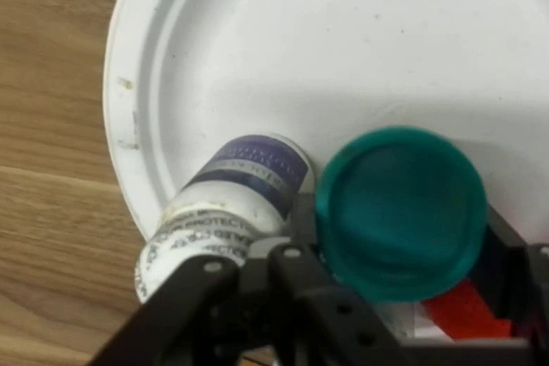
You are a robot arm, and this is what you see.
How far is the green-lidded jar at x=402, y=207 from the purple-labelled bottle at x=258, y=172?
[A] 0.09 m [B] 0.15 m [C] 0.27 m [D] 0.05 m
[D]
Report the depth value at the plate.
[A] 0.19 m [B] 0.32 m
[A]
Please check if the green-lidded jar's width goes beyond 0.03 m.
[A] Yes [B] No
[A]
